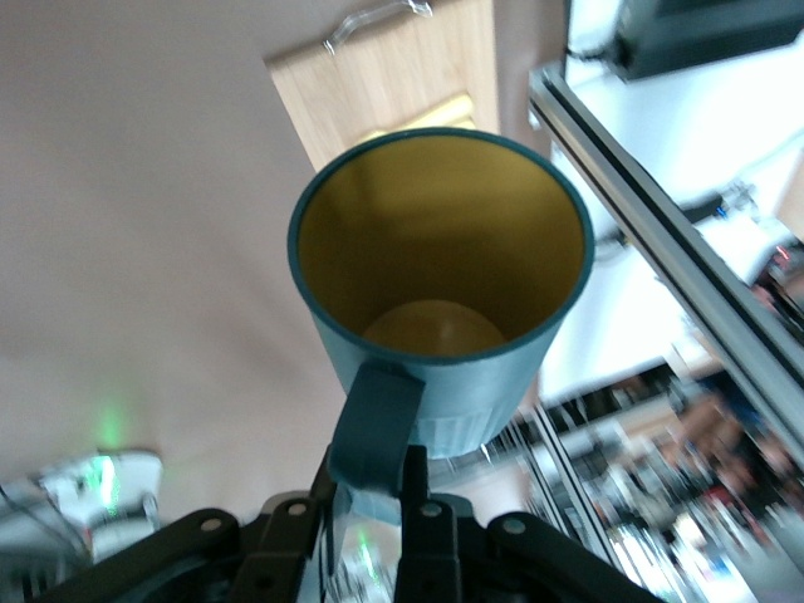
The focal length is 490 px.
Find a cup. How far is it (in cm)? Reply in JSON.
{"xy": [440, 241], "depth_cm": 19.4}
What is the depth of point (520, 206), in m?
0.165
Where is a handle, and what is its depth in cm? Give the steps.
Position in the image: (378, 417)
Opposite edges: (360, 489), (388, 372)
Size in pixels = √((388 − 360)² + (489 − 372)²) = 120 px
Physical size ≈ 3.0 cm
Depth = focal length × physical size / size in pixels = 490 × 3.0 / 120 = 12.2 cm
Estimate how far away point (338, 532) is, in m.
0.135
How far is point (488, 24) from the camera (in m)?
0.514
